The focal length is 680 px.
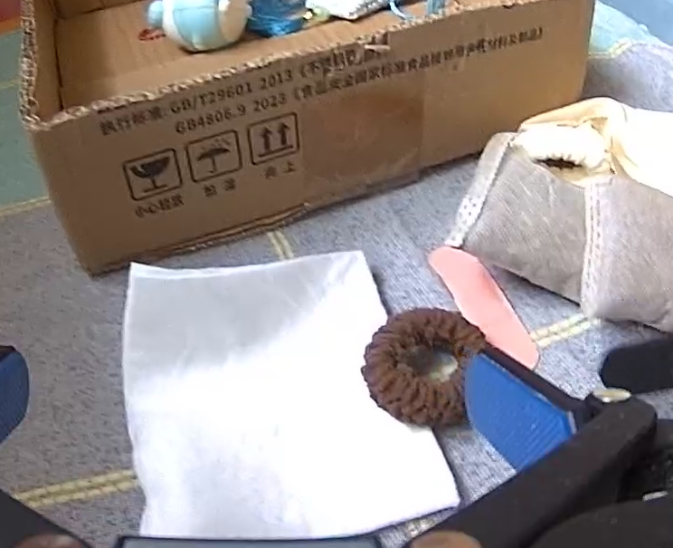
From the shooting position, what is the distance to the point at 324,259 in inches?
10.10

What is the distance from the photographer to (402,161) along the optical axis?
0.969 feet

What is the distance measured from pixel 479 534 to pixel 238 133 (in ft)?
0.667

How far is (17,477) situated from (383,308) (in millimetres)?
146

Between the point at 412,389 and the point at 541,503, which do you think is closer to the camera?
the point at 541,503

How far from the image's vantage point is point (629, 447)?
0.086 metres

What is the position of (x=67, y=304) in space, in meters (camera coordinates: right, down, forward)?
(-0.108, 0.014, 0.258)

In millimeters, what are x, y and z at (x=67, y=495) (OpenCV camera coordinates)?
(-87, 76, 204)

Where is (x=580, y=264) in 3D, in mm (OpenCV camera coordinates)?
(93, -2, 246)

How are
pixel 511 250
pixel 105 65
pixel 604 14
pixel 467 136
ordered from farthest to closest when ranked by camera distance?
pixel 604 14
pixel 105 65
pixel 467 136
pixel 511 250

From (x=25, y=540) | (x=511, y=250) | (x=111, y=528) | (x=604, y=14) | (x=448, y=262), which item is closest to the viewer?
(x=25, y=540)

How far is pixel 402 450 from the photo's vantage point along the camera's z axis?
0.696ft

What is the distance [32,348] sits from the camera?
244 millimetres

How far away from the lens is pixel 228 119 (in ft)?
0.790

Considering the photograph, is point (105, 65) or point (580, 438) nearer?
point (580, 438)

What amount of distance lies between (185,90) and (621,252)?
0.559 feet

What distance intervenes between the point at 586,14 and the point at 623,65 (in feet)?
0.373

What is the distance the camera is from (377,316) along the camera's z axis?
0.250m

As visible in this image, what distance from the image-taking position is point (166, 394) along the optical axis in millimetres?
219

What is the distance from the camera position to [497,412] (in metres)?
0.130

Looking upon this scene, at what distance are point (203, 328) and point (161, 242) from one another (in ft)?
0.192

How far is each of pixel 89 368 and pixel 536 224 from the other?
17.6cm

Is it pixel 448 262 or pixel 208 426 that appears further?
pixel 448 262
